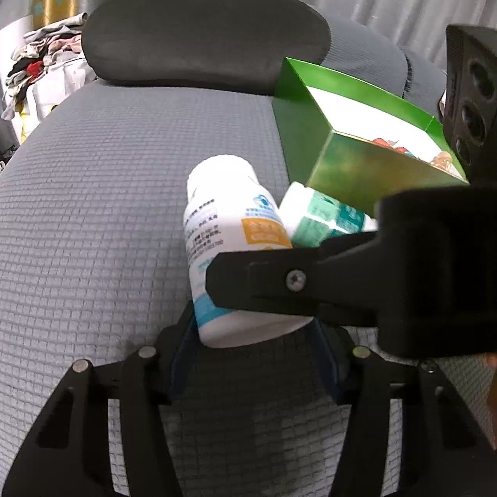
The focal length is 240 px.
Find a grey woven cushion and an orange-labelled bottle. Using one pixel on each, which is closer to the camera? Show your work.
Grey woven cushion: at (81, 233), depth ~ 12.3 cm
Orange-labelled bottle: at (233, 240), depth ~ 9.1 cm
Comparison: 9.1 < 12.3
Answer: orange-labelled bottle
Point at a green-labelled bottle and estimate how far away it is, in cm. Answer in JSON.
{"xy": [318, 221], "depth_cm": 12.7}
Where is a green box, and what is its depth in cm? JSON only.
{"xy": [349, 147], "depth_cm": 12.4}
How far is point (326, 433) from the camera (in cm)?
9.0
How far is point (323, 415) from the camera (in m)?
0.10
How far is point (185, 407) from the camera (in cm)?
8.8
